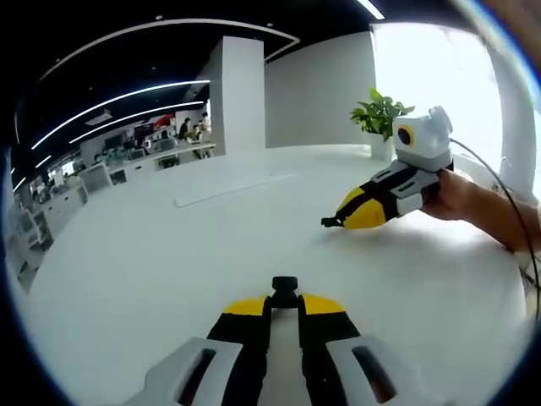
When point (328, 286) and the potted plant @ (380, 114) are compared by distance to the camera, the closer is point (328, 286).
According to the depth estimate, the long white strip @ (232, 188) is 15.1in from the camera.
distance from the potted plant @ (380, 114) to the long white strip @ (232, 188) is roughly 28.9in
